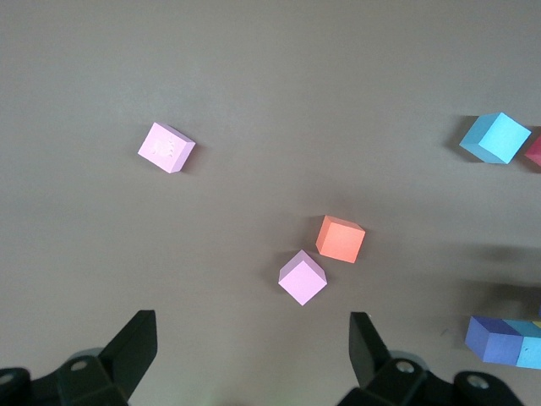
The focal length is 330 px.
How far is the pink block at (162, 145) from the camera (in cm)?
52.8
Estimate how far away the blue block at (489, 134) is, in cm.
52.7
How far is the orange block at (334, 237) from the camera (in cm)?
56.6
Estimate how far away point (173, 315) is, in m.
0.653
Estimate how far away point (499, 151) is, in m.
0.526
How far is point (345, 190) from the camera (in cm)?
60.3
